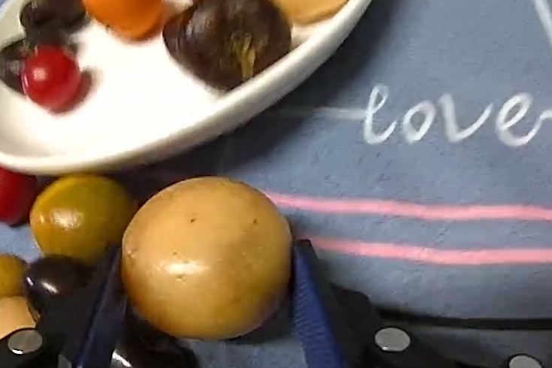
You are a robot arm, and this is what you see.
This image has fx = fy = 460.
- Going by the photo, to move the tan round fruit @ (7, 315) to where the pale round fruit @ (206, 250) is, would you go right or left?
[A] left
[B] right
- [B]
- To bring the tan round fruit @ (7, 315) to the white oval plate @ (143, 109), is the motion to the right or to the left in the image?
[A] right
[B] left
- [A]
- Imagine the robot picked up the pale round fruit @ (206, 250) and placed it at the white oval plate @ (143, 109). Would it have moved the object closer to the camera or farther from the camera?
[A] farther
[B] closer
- [A]
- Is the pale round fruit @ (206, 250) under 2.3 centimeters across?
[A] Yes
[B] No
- [B]
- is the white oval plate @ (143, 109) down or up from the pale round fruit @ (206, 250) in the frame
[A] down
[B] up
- [B]
